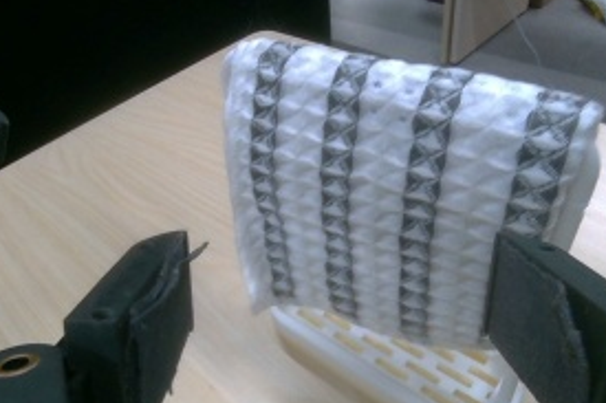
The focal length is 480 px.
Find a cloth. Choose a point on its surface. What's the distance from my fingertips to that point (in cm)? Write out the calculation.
Where the fingertips would meet: pixel (332, 265), depth ~ 11.2 cm
Cloth: pixel (391, 186), depth ~ 17.9 cm
Ahead = object depth - fingertip depth = 17.9 - 11.2 = 6.7 cm
Right of the fingertips ~ 2.8 cm
Down from the fingertips ~ -2.5 cm
Distance = sqrt(ahead**2 + right**2 + down**2) = sqrt(6.7**2 + 2.8**2 + (-2.5)**2) = 7.7 cm
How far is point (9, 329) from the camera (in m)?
0.365
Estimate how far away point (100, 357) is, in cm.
6.6
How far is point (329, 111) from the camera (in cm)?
18.1
